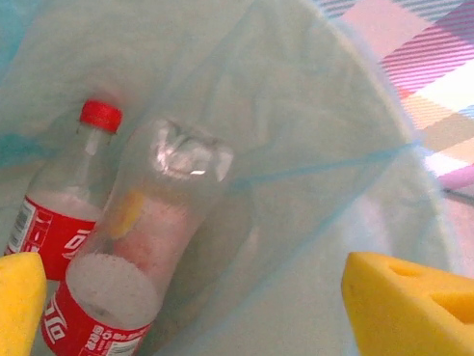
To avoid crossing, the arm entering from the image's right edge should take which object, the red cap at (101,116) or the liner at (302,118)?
the liner
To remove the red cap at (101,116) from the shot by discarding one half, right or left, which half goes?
left
